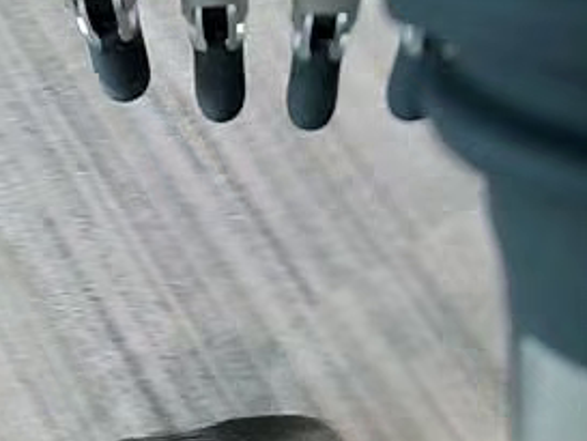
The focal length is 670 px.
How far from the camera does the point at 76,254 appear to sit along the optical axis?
0.536m

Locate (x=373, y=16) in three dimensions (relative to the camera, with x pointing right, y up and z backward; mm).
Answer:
(71, 183, -597)

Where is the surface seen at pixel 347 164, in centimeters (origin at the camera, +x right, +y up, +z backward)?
(4.6, 4.7, -56.4)

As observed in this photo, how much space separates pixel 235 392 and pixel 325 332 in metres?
0.083

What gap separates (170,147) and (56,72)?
11.6 centimetres

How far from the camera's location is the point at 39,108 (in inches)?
22.13

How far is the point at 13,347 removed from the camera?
51.9 cm

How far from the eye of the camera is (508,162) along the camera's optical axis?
0.192ft

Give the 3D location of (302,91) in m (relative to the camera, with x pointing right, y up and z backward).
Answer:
(0.003, 0.036, -0.189)

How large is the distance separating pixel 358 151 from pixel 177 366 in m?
0.228

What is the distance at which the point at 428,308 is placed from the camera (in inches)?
21.26

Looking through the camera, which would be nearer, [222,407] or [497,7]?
[497,7]

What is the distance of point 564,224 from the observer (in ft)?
0.192

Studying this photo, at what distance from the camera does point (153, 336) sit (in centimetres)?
52.3

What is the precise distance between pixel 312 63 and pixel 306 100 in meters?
0.017

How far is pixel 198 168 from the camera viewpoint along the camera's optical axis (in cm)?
55.6

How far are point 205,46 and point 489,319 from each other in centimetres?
41.9

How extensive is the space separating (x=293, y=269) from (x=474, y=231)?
15.6 cm

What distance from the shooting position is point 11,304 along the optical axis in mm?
526

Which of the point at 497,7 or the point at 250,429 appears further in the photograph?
the point at 250,429

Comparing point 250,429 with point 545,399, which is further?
point 250,429
